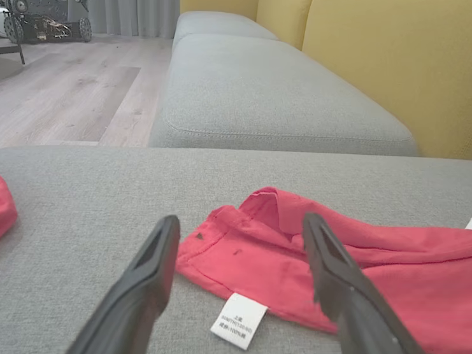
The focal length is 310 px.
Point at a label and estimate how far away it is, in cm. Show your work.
Position in the image: (234, 327)
Opposite edges: (227, 340), (248, 298)
Span in pixels = sqrt((248 - 227)^2 + (340 - 298)^2) = 47 px
Physical span: about 2.9 cm
Depth = focal length * physical span / span in pixels = 310 * 2.9 / 47 = 19.1 cm
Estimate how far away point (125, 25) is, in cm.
325.2
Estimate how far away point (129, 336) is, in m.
0.067
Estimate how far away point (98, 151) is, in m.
0.402
